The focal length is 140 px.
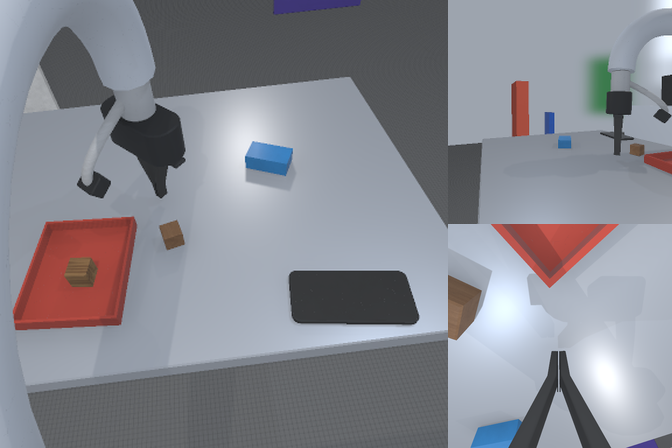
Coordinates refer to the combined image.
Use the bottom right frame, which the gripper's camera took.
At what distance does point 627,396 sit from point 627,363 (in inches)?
2.69

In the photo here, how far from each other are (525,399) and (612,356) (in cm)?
12.4

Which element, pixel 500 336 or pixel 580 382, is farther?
pixel 580 382

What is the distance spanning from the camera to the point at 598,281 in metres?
0.103

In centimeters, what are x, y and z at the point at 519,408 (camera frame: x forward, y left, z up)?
(20.2, 5.7, -10.3)

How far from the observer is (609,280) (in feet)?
0.338

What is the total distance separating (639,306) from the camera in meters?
0.116

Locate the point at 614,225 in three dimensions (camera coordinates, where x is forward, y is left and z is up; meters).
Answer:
(0.068, -0.026, 0.052)

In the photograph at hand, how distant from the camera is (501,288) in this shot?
103 millimetres

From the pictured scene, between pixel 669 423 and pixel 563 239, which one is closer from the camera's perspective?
pixel 563 239

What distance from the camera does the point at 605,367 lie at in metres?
0.157

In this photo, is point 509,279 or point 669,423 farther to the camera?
point 669,423

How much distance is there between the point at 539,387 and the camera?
17.5 centimetres

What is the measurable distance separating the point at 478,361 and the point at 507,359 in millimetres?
30

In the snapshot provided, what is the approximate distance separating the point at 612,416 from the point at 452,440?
11.29 inches

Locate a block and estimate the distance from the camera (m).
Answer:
(496, 435), 0.212 m

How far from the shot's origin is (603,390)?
0.604 ft

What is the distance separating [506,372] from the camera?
0.515ft
